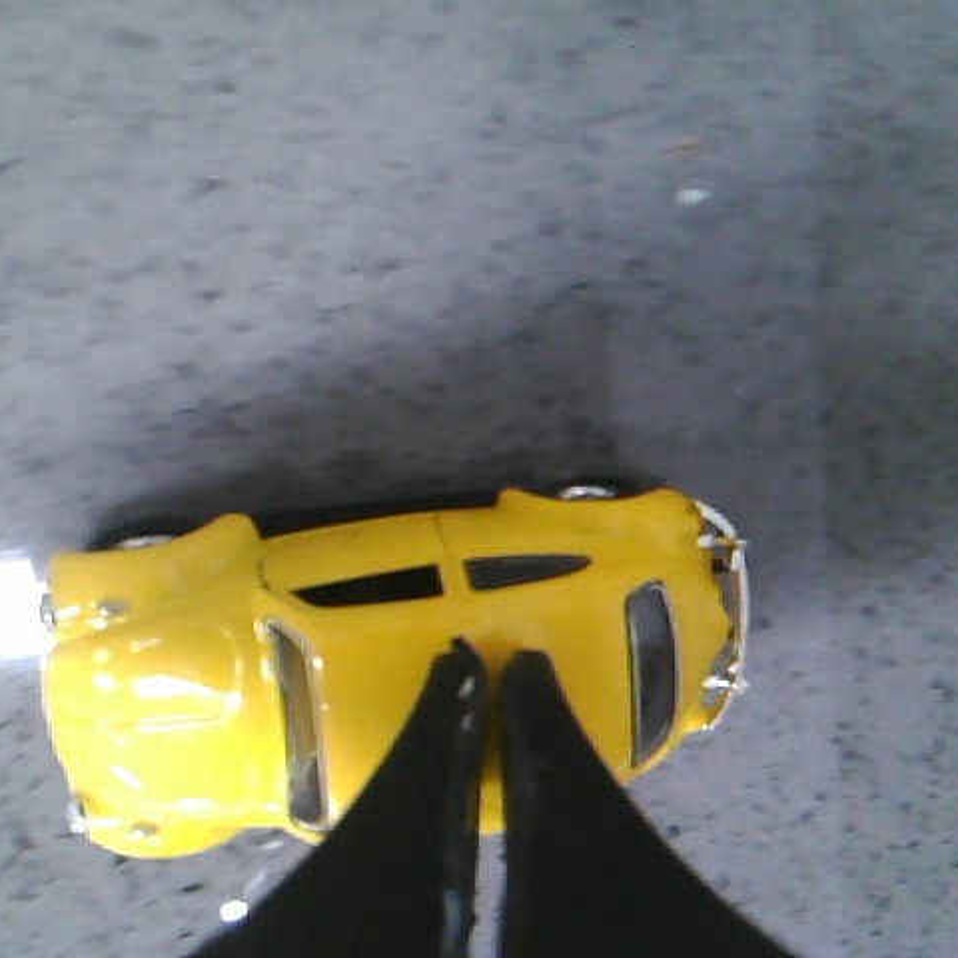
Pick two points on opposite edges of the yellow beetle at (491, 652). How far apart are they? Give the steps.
True size ≈ 10.2 cm
Edges: (43, 703), (747, 623)
Size in pixels = sqrt((747 - 43)^2 + (703 - 623)^2) = 709 px
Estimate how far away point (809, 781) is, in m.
0.184
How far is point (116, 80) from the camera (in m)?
0.143
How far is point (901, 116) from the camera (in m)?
0.165
